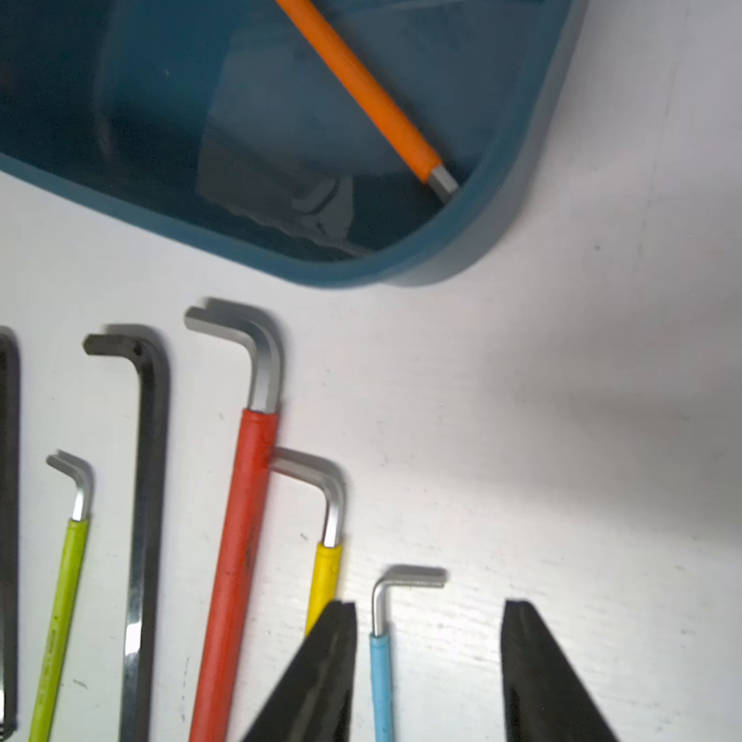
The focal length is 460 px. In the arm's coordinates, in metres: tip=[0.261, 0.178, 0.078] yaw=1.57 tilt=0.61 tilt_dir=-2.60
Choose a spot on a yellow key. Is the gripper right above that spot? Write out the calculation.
Yellow key: pixel (325, 577)
Going straight down, the gripper lands at: (490, 524)
Gap right in the image ≈ -0.063 m
Gap up in the image ≈ -0.023 m
Image right, in the arm's axes = (cos(yaw), sin(yaw)) = (cos(1.57), sin(1.57)) = (0.001, 1.000)
Image up, in the arm's axes = (-sin(yaw), cos(yaw)) = (-1.000, 0.001)
Move = gap right * image right + gap up * image up = -0.063 * (0.001, 1.000) + (-0.023) * (-1.000, 0.001) = (0.023, -0.063) m
Goal = tip + move = (0.261, 0.178) + (0.023, -0.063) = (0.284, 0.115) m
Distance to move = sqrt(0.023^2 + (-0.063)^2) = 0.067 m
Lined up (within 0.02 m)? 0.067 >= 0.02, so no
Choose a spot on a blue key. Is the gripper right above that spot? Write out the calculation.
Blue key: pixel (383, 674)
Going straight down, the gripper lands at: (490, 524)
Gap right in the image ≈ -0.040 m
Gap up in the image ≈ -0.055 m
Image right, in the arm's axes = (cos(yaw), sin(yaw)) = (cos(1.57), sin(1.57)) = (0.001, 1.000)
Image up, in the arm's axes = (-sin(yaw), cos(yaw)) = (-1.000, 0.001)
Move = gap right * image right + gap up * image up = -0.040 * (0.001, 1.000) + (-0.055) * (-1.000, 0.001) = (0.055, -0.040) m
Goal = tip + move = (0.261, 0.178) + (0.055, -0.040) = (0.316, 0.138) m
Distance to move = sqrt(0.055^2 + (-0.040)^2) = 0.068 m
Lined up (within 0.02 m)? 0.068 >= 0.02, so no
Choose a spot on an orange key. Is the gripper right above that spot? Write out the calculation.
Orange key: pixel (350, 72)
Going straight down, the gripper lands at: (490, 524)
Gap right in the image ≈ -0.050 m
Gap up in the image ≈ 0.156 m
Image right, in the arm's axes = (cos(yaw), sin(yaw)) = (cos(1.57), sin(1.57)) = (0.001, 1.000)
Image up, in the arm's axes = (-sin(yaw), cos(yaw)) = (-1.000, 0.001)
Move = gap right * image right + gap up * image up = -0.050 * (0.001, 1.000) + 0.156 * (-1.000, 0.001) = (-0.156, -0.050) m
Goal = tip + move = (0.261, 0.178) + (-0.156, -0.050) = (0.105, 0.128) m
Distance to move = sqrt((-0.156)^2 + (-0.050)^2) = 0.164 m
Lined up (within 0.02 m)? 0.164 >= 0.02, so no
